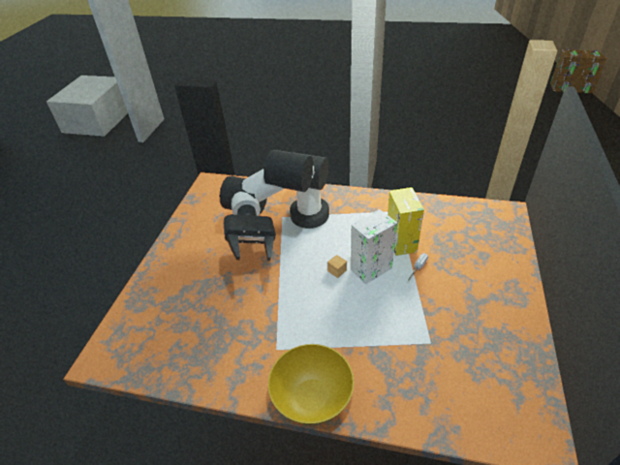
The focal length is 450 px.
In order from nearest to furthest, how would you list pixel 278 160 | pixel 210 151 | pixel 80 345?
pixel 278 160 < pixel 80 345 < pixel 210 151

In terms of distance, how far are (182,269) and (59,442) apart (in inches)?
42.00

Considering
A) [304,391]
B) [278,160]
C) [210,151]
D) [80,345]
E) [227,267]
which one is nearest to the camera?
[304,391]

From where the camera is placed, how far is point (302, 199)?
4.171 feet

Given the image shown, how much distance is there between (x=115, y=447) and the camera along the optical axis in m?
1.70

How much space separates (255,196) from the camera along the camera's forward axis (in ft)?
3.73

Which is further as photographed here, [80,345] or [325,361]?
[80,345]

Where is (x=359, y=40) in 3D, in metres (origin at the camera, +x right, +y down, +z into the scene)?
(0.217, -0.835, 1.948)

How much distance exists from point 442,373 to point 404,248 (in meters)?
0.36

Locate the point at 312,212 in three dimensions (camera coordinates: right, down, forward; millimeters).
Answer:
(7, -58, 1302)

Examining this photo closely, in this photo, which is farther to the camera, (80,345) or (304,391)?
(80,345)

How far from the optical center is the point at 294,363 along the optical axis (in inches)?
37.89

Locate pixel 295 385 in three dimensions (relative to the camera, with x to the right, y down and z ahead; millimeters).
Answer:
(-30, 324, 952)

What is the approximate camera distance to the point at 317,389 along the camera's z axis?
3.093 ft

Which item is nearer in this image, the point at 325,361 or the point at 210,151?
the point at 325,361

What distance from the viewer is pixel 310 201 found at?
4.170ft

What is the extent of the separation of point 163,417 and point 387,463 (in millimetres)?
885

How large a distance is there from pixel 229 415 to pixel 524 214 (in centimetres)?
98.4

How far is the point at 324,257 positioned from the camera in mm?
1228

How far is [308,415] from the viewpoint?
0.90 m

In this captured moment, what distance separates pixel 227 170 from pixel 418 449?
216.7cm

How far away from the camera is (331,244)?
4.140 feet
